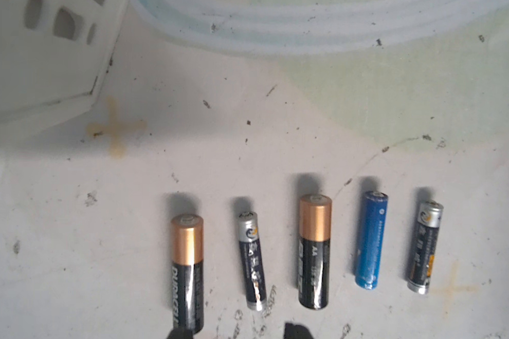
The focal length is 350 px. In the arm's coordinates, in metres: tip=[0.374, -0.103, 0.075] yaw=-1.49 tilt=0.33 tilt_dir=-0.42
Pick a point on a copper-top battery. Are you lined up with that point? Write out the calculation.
Copper-top battery: at (185, 224)
Where the gripper would land: (217, 222)
Offset right in the picture ≈ -0.015 m
Offset up in the picture ≈ 0.004 m
Picture right, in the arm's axes = (cos(yaw), sin(yaw)) = (cos(-1.49), sin(-1.49)) = (0.081, -0.997)
Picture up, in the arm's axes = (-sin(yaw), cos(yaw)) = (0.997, 0.081)
Move = offset right × picture right + offset up × picture up = -0.015 × (0.081, -0.997) + 0.004 × (0.997, 0.081) = (0.003, 0.015) m
New position = tip + move = (0.374, -0.103) + (0.003, 0.015) = (0.377, -0.088) m
Distance to move = √(0.003² + 0.015²) = 0.015 m
Lined up (within 0.02 m)? 0.015 < 0.02, so yes
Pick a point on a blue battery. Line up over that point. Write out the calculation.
Blue battery: at (374, 200)
Where the gripper would land: (217, 222)
Offset right in the picture ≈ 0.069 m
Offset up in the picture ≈ 0.009 m
Picture right, in the arm's axes = (cos(yaw), sin(yaw)) = (cos(-1.49), sin(-1.49)) = (0.081, -0.997)
Picture up, in the arm's axes = (-sin(yaw), cos(yaw)) = (0.997, 0.081)
Move = offset right × picture right + offset up × picture up = 0.069 × (0.081, -0.997) + 0.009 × (0.997, 0.081) = (0.015, -0.068) m
New position = tip + move = (0.374, -0.103) + (0.015, -0.068) = (0.389, -0.171) m
Distance to move = √(0.015² + (-0.068)²) = 0.070 m
Lined up already (within 0.02 m)? 0.070 ≥ 0.02, so no
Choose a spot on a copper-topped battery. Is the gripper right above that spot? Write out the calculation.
Copper-topped battery: at (315, 205)
Where the gripper would land: (217, 222)
Offset right in the picture ≈ 0.041 m
Offset up in the picture ≈ 0.010 m
Picture right, in the arm's axes = (cos(yaw), sin(yaw)) = (cos(-1.49), sin(-1.49)) = (0.081, -0.997)
Picture up, in the arm's axes = (-sin(yaw), cos(yaw)) = (0.997, 0.081)
Move = offset right × picture right + offset up × picture up = 0.041 × (0.081, -0.997) + 0.010 × (0.997, 0.081) = (0.013, -0.040) m
New position = tip + move = (0.374, -0.103) + (0.013, -0.040) = (0.387, -0.143) m
Distance to move = √(0.013² + (-0.040)²) = 0.042 m
Lined up (within 0.02 m)? 0.042 ≥ 0.02, so no
